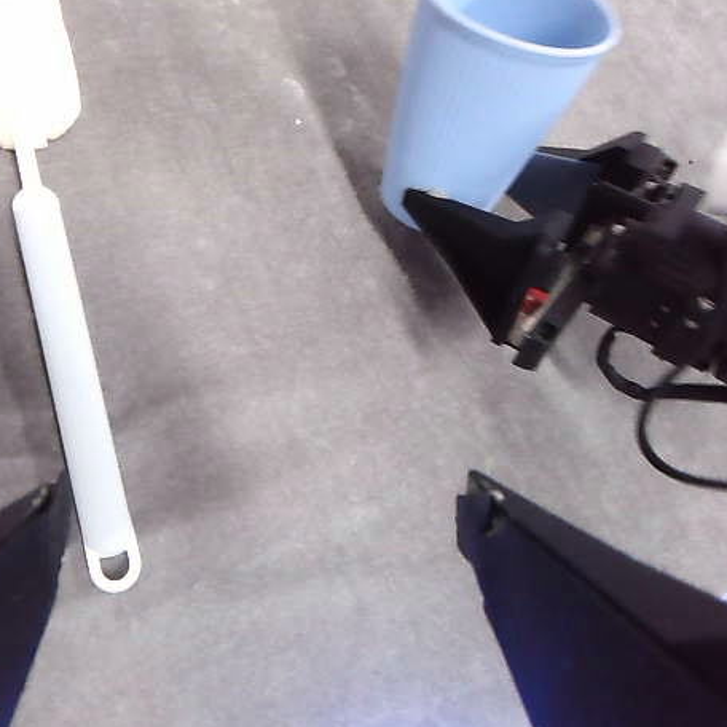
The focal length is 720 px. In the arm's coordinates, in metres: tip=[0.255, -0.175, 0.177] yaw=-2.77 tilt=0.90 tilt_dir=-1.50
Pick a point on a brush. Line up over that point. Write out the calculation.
Brush: at (72, 365)
Spot straight below the gripper: (113, 621)
Offset right in the image ≈ -0.029 m
Offset up in the image ≈ 0.092 m
Image right, in the arm's axes = (cos(yaw), sin(yaw)) = (cos(-2.77), sin(-2.77)) = (-0.932, -0.363)
Image up, in the arm's axes = (-sin(yaw), cos(yaw)) = (0.363, -0.932)
Move = offset right · image right + offset up · image up = -0.029 · (-0.932, -0.363) + 0.092 · (0.363, -0.932) = (0.060, -0.075) m
Target = tip + move = (0.255, -0.175) + (0.060, -0.075) = (0.315, -0.250) m
Distance to move = √(0.060² + (-0.075)²) = 0.096 m
Lined up before moving (within 0.02 m)? 0.096 ≥ 0.02, so no
